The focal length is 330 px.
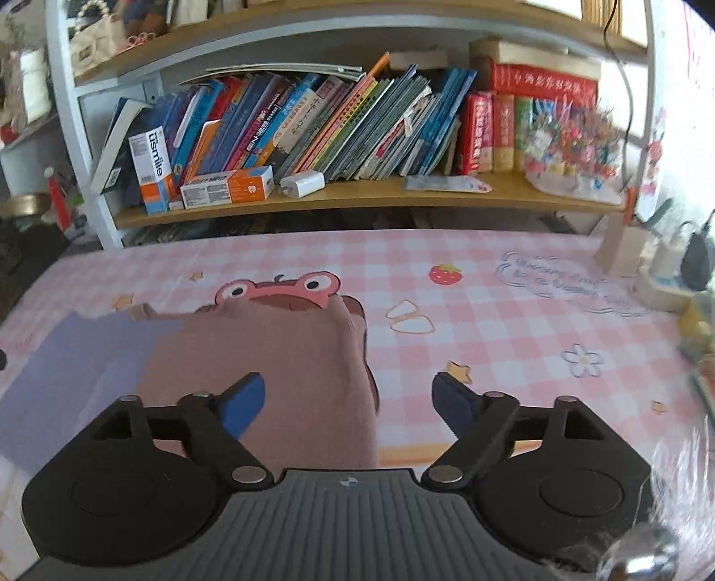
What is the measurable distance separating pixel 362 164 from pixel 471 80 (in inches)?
8.36

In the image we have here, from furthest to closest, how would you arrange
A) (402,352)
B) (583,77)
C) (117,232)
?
(117,232), (583,77), (402,352)

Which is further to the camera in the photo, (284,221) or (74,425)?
(284,221)

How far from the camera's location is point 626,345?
0.795 ft

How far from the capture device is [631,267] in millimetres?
313

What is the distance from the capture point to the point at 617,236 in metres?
0.31

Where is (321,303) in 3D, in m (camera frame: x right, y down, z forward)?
(-0.025, 0.005, 0.331)

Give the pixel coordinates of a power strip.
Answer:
(661,277)

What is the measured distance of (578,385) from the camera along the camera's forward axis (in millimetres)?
220

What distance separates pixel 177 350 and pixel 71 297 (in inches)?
11.45

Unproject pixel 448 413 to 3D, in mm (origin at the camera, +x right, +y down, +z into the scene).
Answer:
(36, 41, 109)

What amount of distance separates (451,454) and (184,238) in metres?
0.60

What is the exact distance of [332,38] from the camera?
1.540 ft

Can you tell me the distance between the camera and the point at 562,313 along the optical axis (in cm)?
28.9

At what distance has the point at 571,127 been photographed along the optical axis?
35.9cm

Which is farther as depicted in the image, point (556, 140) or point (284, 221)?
point (284, 221)

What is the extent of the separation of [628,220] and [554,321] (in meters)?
0.17

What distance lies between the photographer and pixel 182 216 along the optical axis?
47.6cm
